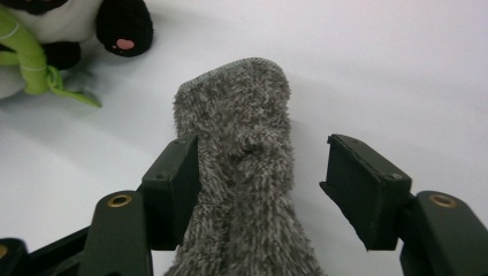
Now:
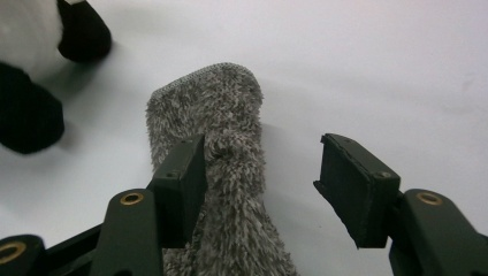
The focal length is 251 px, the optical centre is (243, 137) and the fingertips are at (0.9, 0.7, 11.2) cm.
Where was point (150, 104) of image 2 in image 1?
[177, 97]
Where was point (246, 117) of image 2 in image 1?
[276, 114]
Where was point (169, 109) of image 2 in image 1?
[197, 103]
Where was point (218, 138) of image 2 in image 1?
[249, 134]
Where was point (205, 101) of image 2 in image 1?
[235, 96]
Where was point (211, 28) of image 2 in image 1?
[242, 22]
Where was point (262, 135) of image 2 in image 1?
[291, 131]
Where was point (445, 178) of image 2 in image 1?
[474, 181]
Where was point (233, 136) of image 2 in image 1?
[264, 132]
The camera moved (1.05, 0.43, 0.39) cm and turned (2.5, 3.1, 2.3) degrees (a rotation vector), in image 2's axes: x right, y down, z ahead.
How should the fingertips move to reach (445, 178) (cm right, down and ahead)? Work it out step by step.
In image 1: (474, 181)
Lens distortion: small
With the camera's turn undone = (474, 181) rotated by (-2.5, -3.1, -2.3) degrees = (453, 181)
Parallax in x = 453 − 445 = 8 px, too small to triangulate
Depth by eye ≈ 14.6 cm
Right of the camera ≈ 11.9 cm
Down from the camera ≈ 2.4 cm
Offset = (right, down, depth) − fingertips = (11.9, 2.4, 14.6) − (0.9, 0.7, 11.2) = (11.0, 1.7, 3.4) cm
Would the fingertips close on that exact spot? no
